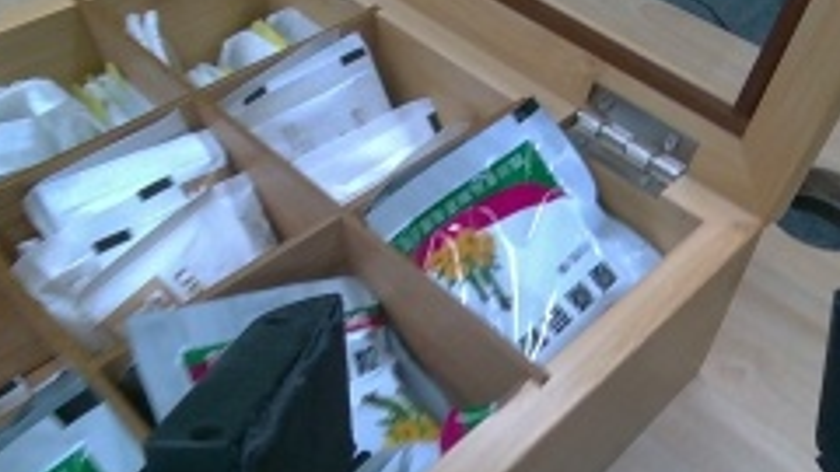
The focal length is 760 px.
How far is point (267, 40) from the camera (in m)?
0.286
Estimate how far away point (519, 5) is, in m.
0.239
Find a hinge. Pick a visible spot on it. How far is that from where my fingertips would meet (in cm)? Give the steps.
Where the fingertips would meet: pixel (580, 331), depth ≈ 11.2 cm
Hinge: pixel (617, 131), depth ≈ 22.5 cm
Ahead = object depth - fingertip depth = 22.5 - 11.2 = 11.3 cm
Right of the fingertips ≈ 2.0 cm
Down from the fingertips ≈ -5.3 cm
Total distance = √(ahead² + right² + down²) = √(11.3² + 2.0² + (-5.3)²) = 12.6 cm
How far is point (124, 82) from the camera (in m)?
0.256
